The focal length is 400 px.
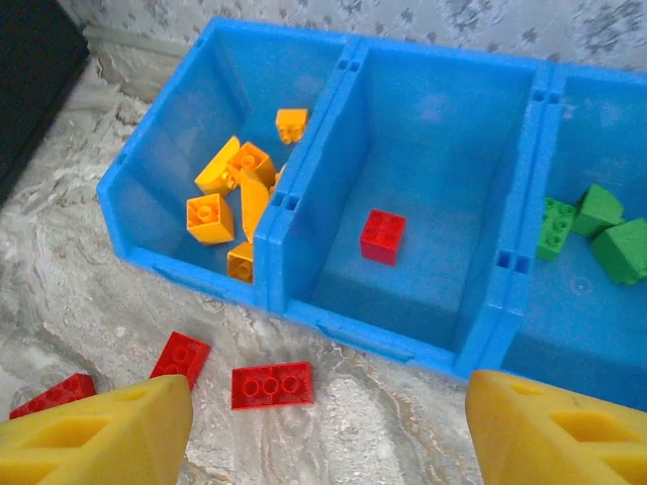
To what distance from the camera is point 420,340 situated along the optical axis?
330 millimetres

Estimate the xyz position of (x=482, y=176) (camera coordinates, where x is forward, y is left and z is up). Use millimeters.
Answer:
(385, -154, 65)

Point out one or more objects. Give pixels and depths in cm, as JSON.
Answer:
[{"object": "blue bin", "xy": [344, 76], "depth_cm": 32.2}]

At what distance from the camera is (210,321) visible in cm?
36.6

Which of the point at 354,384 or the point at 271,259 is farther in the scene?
the point at 354,384

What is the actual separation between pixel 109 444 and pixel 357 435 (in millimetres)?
281

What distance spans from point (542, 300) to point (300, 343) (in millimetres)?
208

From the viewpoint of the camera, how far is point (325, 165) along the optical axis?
306 millimetres

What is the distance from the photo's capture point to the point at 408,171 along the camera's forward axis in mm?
401

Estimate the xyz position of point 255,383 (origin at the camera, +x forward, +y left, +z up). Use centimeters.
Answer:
(32.0, 5.7, -11.4)

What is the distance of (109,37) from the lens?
0.58m

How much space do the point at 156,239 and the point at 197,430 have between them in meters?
0.17

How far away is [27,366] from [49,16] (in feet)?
1.35

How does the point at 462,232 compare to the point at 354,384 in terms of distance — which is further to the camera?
the point at 462,232

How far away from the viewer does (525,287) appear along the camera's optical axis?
22.9 centimetres

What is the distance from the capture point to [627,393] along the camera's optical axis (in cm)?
29.3

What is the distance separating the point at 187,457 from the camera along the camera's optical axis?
1.047 ft

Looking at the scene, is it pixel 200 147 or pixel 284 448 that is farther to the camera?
pixel 200 147
